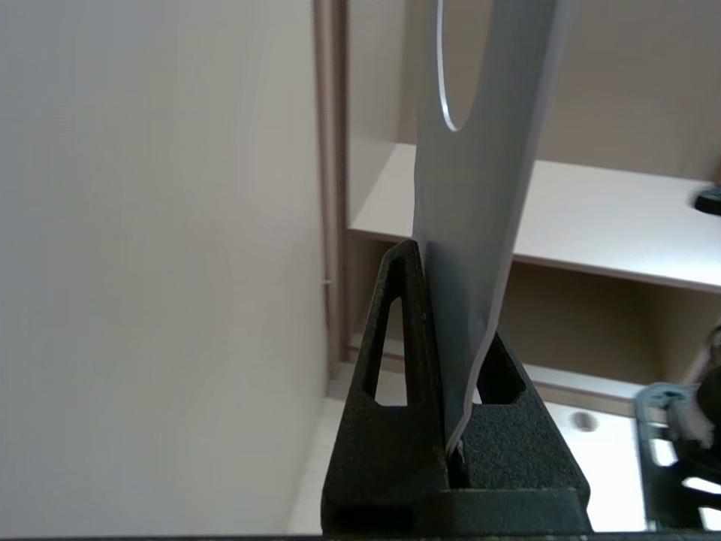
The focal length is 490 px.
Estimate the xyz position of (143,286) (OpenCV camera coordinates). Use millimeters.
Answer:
(-164, 12, 380)

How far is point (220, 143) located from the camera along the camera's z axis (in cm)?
48.1

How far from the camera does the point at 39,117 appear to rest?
10.58 inches

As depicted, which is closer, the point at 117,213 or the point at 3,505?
the point at 3,505

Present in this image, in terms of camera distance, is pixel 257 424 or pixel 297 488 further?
pixel 297 488

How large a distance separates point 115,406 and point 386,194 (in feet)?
2.758

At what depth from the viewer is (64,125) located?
0.937 feet

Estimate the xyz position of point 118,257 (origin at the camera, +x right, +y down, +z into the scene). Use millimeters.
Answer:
(-166, -9, 346)

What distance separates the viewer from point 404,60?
1.220m

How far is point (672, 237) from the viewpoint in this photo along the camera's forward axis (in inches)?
40.01

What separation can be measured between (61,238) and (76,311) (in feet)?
0.157

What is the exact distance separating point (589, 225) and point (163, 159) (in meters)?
0.897

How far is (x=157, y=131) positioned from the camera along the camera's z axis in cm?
37.5

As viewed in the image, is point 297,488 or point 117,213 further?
point 297,488

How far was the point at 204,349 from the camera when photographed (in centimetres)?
49.6

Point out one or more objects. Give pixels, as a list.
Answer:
- sign (475, 188)

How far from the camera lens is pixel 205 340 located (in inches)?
19.46

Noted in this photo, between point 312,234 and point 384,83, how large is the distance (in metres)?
0.410
